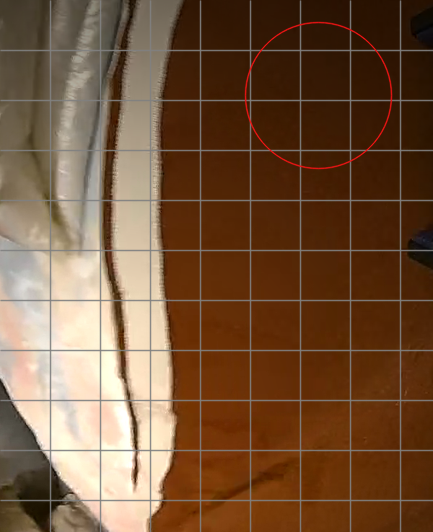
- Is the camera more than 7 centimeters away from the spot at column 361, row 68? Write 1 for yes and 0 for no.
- 1
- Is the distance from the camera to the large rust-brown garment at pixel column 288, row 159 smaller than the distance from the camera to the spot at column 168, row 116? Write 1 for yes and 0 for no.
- 1
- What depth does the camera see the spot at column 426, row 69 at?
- roughly 11 centimeters
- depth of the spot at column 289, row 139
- roughly 15 centimeters
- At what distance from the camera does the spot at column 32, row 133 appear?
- roughly 24 centimeters
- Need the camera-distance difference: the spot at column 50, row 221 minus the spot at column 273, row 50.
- roughly 13 centimeters
